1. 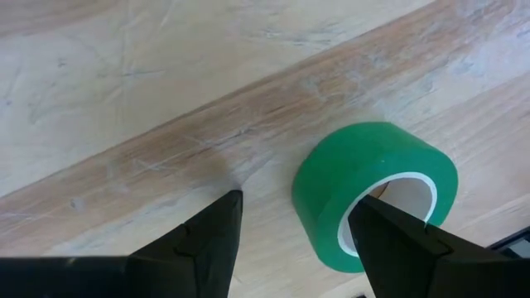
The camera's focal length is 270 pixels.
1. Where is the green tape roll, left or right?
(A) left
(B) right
B
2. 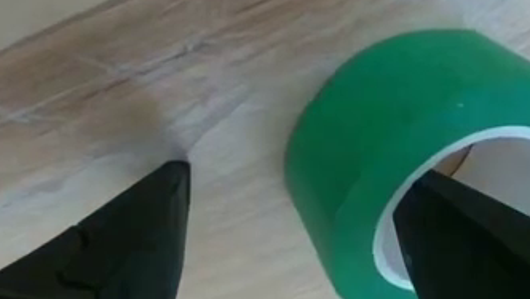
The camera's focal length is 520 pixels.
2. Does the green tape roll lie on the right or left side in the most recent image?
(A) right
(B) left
A
